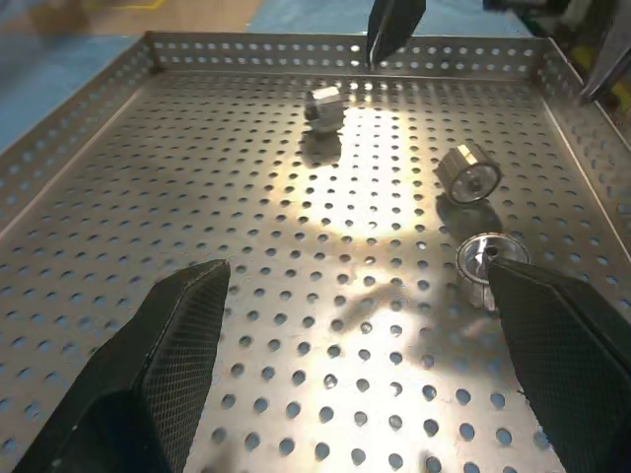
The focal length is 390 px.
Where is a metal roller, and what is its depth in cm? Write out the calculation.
Pixel: (467, 172)
Edge pixels: (446, 155), (487, 195)
Size in pixels = sqrt((487 - 446)^2 + (195 - 155)^2) = 57 px
Physical size ≈ 3.7 cm
Depth = focal length * physical size / size in pixels = 390 * 3.7 / 57 = 25.3 cm
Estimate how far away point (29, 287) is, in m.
0.219
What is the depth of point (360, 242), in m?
0.235
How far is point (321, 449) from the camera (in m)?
0.157
